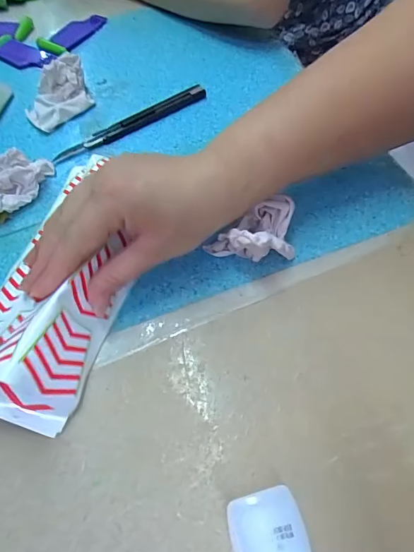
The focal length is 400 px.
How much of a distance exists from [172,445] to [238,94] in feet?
1.121

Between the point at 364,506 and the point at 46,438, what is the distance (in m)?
0.182

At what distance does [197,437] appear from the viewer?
0.774 ft

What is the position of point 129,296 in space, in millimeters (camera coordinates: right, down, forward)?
(-56, 15, 294)

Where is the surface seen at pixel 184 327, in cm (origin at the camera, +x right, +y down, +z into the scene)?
(-1.6, 3.5, 27.5)

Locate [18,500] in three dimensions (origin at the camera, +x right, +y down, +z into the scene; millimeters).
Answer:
(-105, 125, 224)

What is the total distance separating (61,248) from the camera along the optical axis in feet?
0.820

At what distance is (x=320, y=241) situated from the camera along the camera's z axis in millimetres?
310

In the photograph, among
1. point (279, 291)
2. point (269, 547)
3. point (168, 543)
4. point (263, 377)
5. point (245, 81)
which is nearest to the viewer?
point (269, 547)

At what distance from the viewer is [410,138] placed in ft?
1.001

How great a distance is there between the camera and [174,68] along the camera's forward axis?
449 mm

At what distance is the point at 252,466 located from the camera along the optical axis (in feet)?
0.740

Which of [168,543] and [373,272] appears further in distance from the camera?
[373,272]

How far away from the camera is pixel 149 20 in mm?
516

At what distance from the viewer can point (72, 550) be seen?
0.211 m

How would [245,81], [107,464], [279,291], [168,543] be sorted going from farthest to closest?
1. [245,81]
2. [279,291]
3. [107,464]
4. [168,543]

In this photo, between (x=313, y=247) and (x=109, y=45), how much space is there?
371 mm

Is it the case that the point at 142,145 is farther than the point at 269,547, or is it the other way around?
the point at 142,145

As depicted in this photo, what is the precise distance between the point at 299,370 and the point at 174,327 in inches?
3.44

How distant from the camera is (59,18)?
1.803 feet

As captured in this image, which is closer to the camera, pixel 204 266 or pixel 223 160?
pixel 223 160

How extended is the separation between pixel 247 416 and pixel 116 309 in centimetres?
11.7

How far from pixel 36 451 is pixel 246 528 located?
0.418 feet
